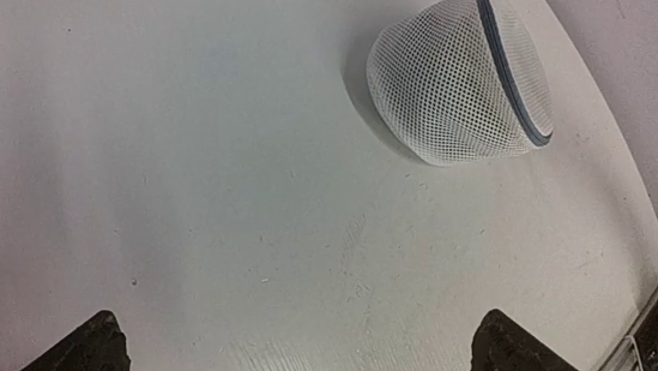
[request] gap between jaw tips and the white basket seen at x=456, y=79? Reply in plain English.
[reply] The straight-line distance between the gripper tips and the white basket seen at x=456, y=79 is 28.2cm.
